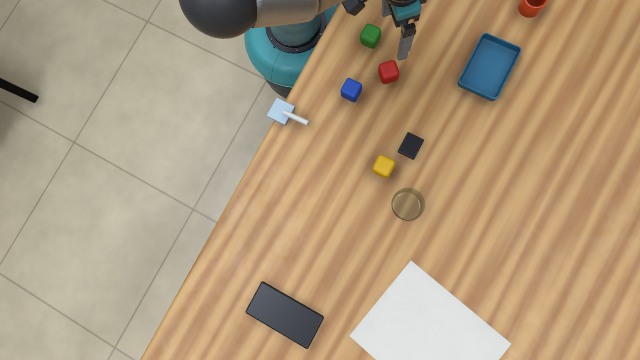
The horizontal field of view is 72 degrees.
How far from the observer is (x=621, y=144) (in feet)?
2.99

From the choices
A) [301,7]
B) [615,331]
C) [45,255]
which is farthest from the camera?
[45,255]

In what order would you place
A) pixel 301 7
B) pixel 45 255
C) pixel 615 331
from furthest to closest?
1. pixel 45 255
2. pixel 615 331
3. pixel 301 7

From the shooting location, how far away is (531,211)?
90.7 centimetres

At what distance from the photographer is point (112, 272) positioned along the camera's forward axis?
173.5 centimetres

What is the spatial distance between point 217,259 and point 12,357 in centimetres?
134.6

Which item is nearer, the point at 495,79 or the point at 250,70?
the point at 495,79

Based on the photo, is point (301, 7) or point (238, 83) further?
point (238, 83)

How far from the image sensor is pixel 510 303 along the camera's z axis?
0.88 m

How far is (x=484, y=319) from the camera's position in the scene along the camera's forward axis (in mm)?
883

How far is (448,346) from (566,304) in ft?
0.81

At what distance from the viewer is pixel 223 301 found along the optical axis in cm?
93.9

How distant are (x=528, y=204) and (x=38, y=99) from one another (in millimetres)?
1947

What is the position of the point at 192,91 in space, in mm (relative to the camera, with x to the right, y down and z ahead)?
(-528, -367, 1825)

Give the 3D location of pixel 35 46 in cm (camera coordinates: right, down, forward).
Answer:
(-124.7, -58.5, 193.1)

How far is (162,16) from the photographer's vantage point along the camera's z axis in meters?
1.89

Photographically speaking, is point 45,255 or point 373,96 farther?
point 45,255

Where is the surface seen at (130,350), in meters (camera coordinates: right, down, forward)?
(-0.722, 0.650, 1.679)

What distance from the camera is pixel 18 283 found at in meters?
1.76

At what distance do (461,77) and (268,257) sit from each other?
1.876ft

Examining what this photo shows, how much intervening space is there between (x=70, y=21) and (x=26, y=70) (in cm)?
28.5

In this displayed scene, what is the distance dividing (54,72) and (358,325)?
5.757ft

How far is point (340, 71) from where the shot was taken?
996 millimetres
